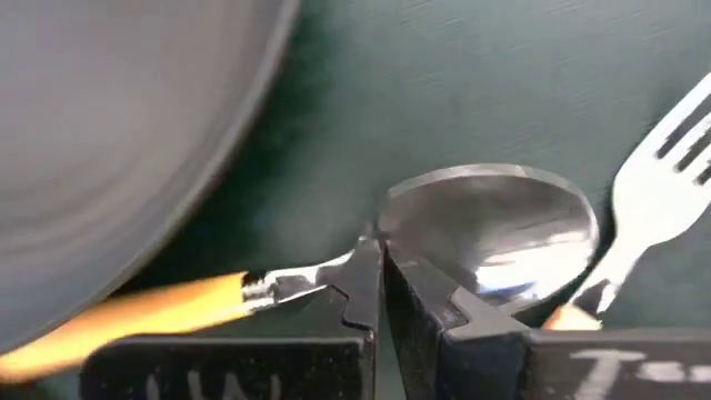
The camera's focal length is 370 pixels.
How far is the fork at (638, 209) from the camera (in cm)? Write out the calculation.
Physical size ≈ 2.2 cm
Edge pixels: (612, 187), (671, 238)
Size in pixels = sqrt((671 - 612)^2 + (238 - 187)^2) = 78 px
Depth = focal length * physical size / size in pixels = 370 * 2.2 / 78 = 10.4 cm
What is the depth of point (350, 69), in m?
0.12
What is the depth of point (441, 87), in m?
0.12
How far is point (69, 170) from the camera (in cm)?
13.6
